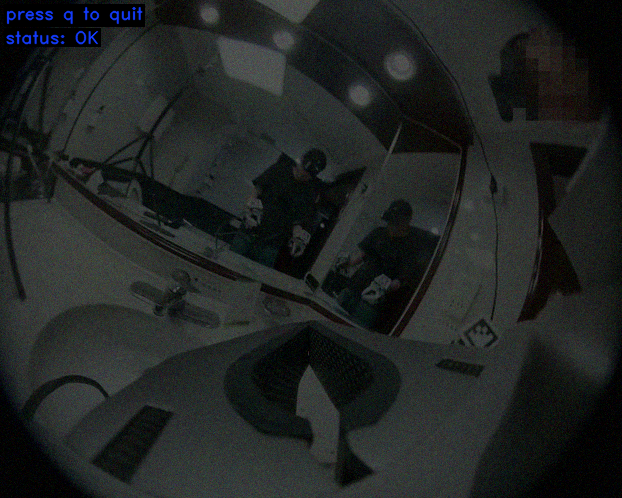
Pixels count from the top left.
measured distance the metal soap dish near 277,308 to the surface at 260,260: 67.8 cm
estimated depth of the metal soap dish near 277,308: 46.8 cm
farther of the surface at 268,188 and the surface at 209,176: The surface at 209,176
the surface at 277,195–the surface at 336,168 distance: 112.9 cm
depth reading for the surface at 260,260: 108.8 cm
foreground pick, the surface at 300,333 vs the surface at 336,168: The surface at 300,333
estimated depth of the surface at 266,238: 106.1 cm
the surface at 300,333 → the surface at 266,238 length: 101.8 cm
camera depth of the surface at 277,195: 102.4 cm
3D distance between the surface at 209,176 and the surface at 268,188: 164.3 cm
